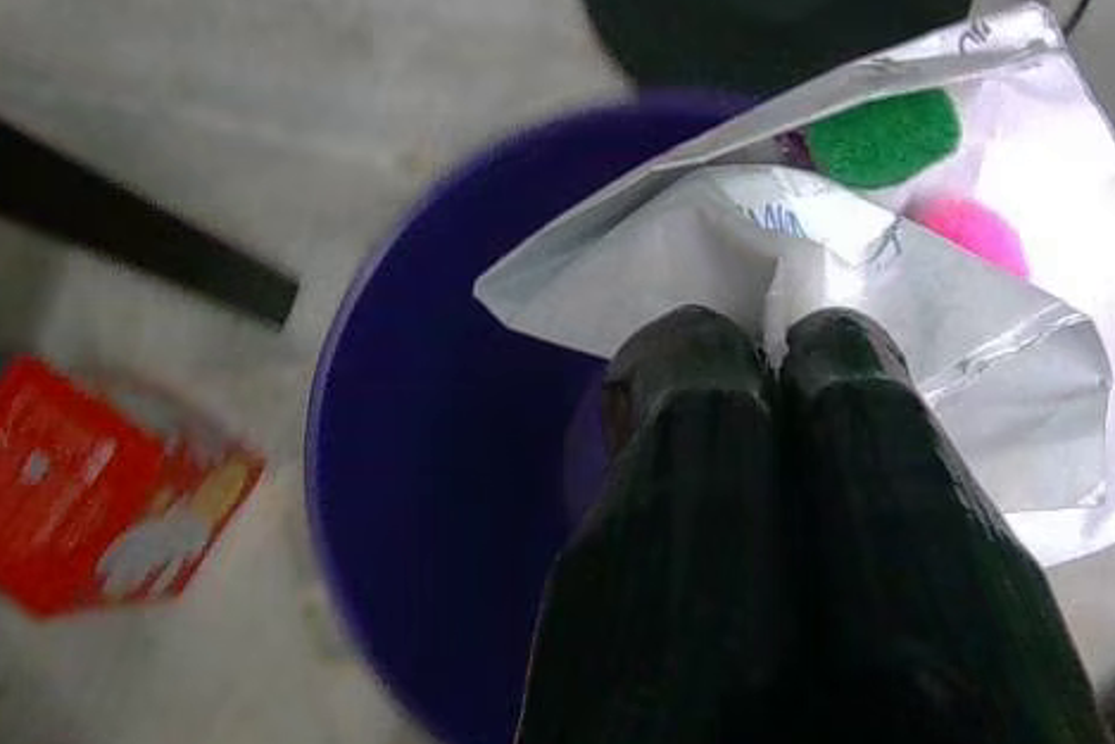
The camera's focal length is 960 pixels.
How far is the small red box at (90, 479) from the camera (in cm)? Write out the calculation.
Physical size ≈ 13.6 cm
Endpoints: (11, 595), (152, 389)
Size in the image = √((152 - 11)² + (595 - 389)²) = 250 px
Distance = focal length · physical size / size in the image = 960 · 13.6 / 250 = 52.2 cm
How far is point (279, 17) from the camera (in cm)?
69.4
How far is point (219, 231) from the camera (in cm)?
66.3
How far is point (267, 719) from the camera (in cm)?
60.5
